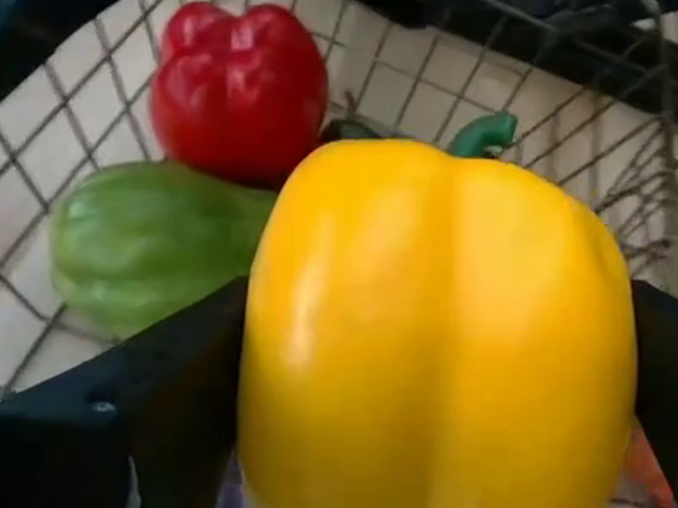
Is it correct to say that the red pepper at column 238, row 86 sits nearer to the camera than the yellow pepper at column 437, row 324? no
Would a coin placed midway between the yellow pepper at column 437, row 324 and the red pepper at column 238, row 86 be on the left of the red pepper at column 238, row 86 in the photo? no
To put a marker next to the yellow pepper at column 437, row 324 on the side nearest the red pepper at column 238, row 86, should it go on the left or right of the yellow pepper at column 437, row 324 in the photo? left
